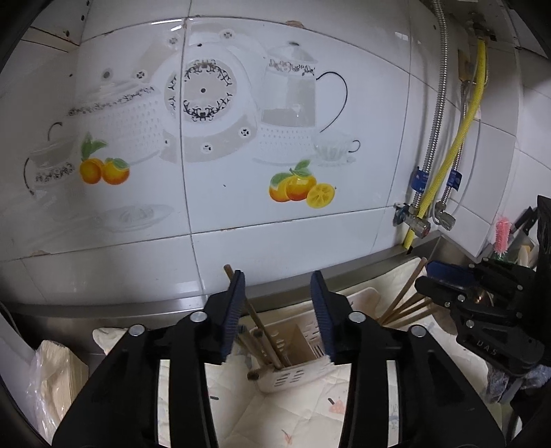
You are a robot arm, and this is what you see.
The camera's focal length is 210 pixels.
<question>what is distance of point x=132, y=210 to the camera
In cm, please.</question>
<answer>approx. 20.0 centimetres</answer>
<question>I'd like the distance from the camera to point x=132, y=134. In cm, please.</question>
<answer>approx. 16.3 centimetres</answer>
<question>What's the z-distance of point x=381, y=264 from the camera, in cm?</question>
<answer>approx. 41.2 centimetres</answer>
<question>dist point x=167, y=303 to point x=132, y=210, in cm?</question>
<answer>approx. 15.2 centimetres</answer>
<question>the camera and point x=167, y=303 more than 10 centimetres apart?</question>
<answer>yes</answer>
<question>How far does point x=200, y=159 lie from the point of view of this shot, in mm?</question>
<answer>approx. 206 millimetres</answer>
